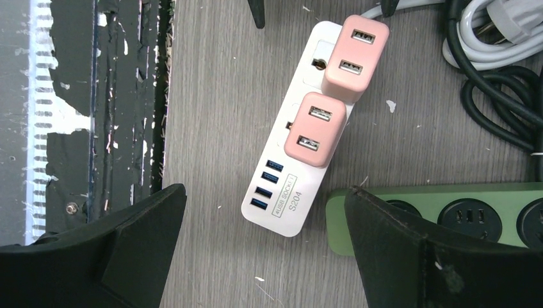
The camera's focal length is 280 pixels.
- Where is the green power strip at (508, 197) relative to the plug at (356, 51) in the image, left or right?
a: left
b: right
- b: right
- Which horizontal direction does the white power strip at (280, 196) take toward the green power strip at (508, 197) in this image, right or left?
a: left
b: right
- b: right
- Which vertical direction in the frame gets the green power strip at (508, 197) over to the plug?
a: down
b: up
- b: up
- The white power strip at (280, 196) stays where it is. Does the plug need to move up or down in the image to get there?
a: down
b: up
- a: down
